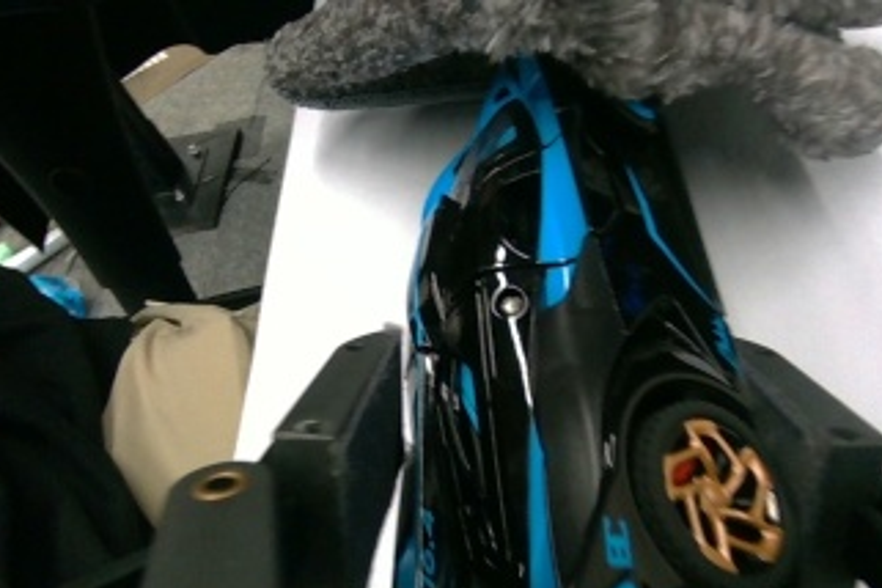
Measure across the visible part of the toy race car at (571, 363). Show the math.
Real size ≈ 4.8 cm
Edges: (411, 353), (740, 374)
Apparent size = sqrt((740 - 411)^2 + (374 - 353)^2) = 330 px
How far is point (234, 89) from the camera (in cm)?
143.6
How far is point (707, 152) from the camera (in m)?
0.179
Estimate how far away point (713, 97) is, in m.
0.192
